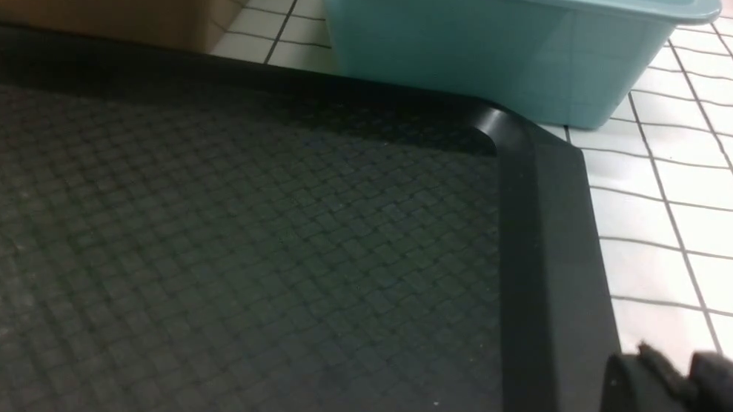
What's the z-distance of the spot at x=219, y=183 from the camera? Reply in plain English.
Its depth is about 340 millimeters.

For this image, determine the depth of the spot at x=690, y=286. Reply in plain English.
Roughly 310 millimeters from the viewpoint.

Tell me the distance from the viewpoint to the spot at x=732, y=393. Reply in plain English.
Roughly 90 millimeters from the viewpoint.

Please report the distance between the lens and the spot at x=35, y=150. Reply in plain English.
Somewhere near 349 millimeters.

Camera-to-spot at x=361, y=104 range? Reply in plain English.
I'd say 405 millimeters.

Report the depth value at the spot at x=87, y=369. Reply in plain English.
Roughly 253 millimeters.

